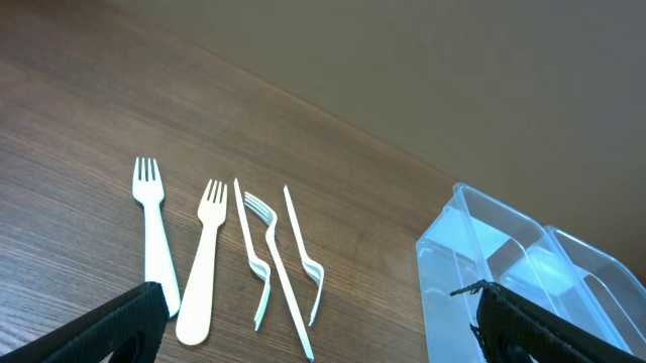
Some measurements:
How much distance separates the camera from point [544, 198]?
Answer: 25.3 inches.
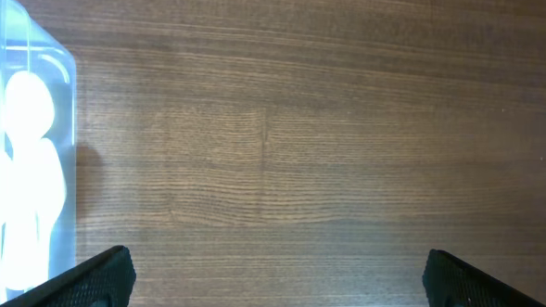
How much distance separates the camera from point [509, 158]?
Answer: 11.7 inches.
